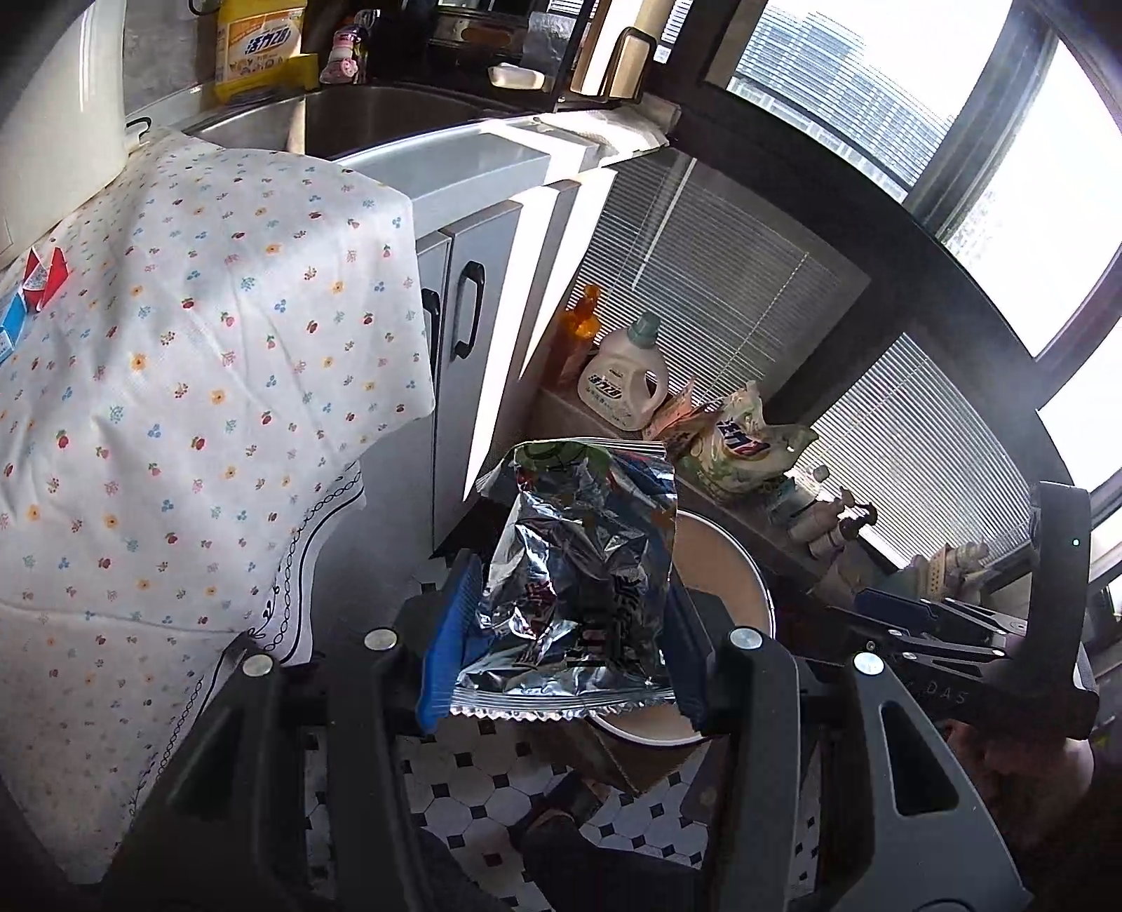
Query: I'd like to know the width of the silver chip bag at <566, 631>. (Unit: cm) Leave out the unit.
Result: 4.4
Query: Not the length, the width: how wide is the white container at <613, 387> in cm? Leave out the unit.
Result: 15.3
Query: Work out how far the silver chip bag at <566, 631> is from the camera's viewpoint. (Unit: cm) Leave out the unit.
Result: 9.6
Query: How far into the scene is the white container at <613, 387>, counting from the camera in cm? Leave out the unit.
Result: 82.7
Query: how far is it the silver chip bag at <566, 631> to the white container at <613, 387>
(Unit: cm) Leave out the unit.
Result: 75.6
